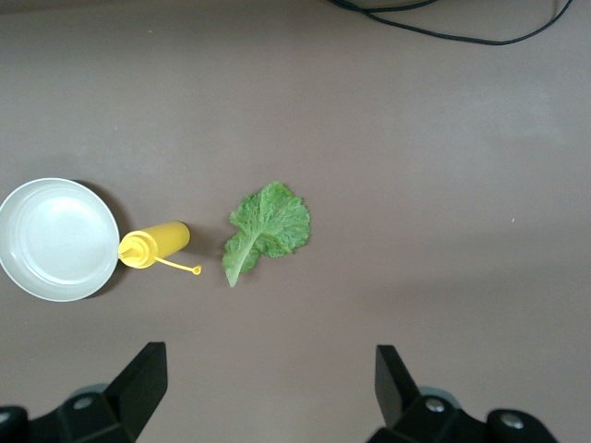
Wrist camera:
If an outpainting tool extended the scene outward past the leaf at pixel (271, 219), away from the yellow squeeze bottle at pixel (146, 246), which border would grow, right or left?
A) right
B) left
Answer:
A
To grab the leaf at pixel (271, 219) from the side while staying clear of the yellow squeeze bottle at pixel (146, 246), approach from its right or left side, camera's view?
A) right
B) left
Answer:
A
